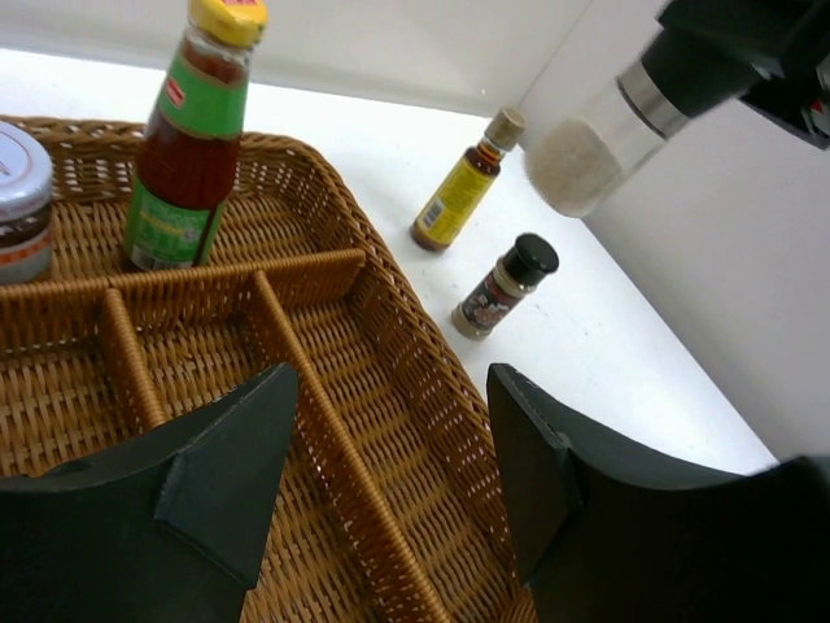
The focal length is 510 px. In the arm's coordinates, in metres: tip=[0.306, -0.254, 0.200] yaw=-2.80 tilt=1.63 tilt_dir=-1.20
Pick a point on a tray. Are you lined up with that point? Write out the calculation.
Tray: pixel (391, 526)
Where the gripper would land if lowered vertically: (241, 556)
Error right in the image ~ 0.061 m
Error up in the image ~ 0.009 m
Image right, in the arm's axes = (cos(yaw), sin(yaw)) = (cos(-2.80), sin(-2.80)) = (-0.942, -0.335)
Image up, in the arm's axes = (-sin(yaw), cos(yaw)) = (0.335, -0.942)
Move = error right * image right + error up * image up = 0.061 * (-0.942, -0.335) + 0.009 * (0.335, -0.942) = (-0.054, -0.029) m
Target = tip + move = (0.306, -0.254) + (-0.054, -0.029) = (0.252, -0.283) m
Length of the move = sqrt((-0.054)**2 + (-0.029)**2) = 0.061 m
Lined up (within 0.02 m)? 0.061 >= 0.02, so no
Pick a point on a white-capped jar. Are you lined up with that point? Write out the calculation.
White-capped jar: pixel (23, 161)
Where the gripper would land if lowered vertically: (241, 556)
Error right in the image ~ -0.155 m
Error up in the image ~ 0.123 m
Image right, in the arm's axes = (cos(yaw), sin(yaw)) = (cos(-2.80), sin(-2.80)) = (-0.942, -0.335)
Image up, in the arm's axes = (-sin(yaw), cos(yaw)) = (0.335, -0.942)
Move = error right * image right + error up * image up = -0.155 * (-0.942, -0.335) + 0.123 * (0.335, -0.942) = (0.187, -0.064) m
Target = tip + move = (0.306, -0.254) + (0.187, -0.064) = (0.493, -0.318) m
Length of the move = sqrt(0.187**2 + (-0.064)**2) = 0.198 m
Lined up (within 0.02 m)? 0.198 >= 0.02, so no
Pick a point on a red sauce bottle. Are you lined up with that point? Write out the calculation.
Red sauce bottle: pixel (186, 162)
Where the gripper would land if lowered vertically: (241, 556)
Error right in the image ~ -0.091 m
Error up in the image ~ 0.147 m
Image right, in the arm's axes = (cos(yaw), sin(yaw)) = (cos(-2.80), sin(-2.80)) = (-0.942, -0.335)
Image up, in the arm's axes = (-sin(yaw), cos(yaw)) = (0.335, -0.942)
Move = error right * image right + error up * image up = -0.091 * (-0.942, -0.335) + 0.147 * (0.335, -0.942) = (0.135, -0.108) m
Target = tip + move = (0.306, -0.254) + (0.135, -0.108) = (0.441, -0.362) m
Length of the move = sqrt(0.135**2 + (-0.108)**2) = 0.173 m
Lined up (within 0.02 m)? 0.173 >= 0.02, so no
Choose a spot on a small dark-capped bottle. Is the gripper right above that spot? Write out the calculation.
Small dark-capped bottle: pixel (468, 182)
Where the gripper would land if lowered vertically: (241, 556)
Error right in the image ~ 0.114 m
Error up in the image ~ 0.315 m
Image right, in the arm's axes = (cos(yaw), sin(yaw)) = (cos(-2.80), sin(-2.80)) = (-0.942, -0.335)
Image up, in the arm's axes = (-sin(yaw), cos(yaw)) = (0.335, -0.942)
Move = error right * image right + error up * image up = 0.114 * (-0.942, -0.335) + 0.315 * (0.335, -0.942) = (-0.002, -0.335) m
Target = tip + move = (0.306, -0.254) + (-0.002, -0.335) = (0.304, -0.589) m
Length of the move = sqrt((-0.002)**2 + (-0.335)**2) = 0.335 m
Lined up (within 0.02 m)? 0.335 >= 0.02, so no
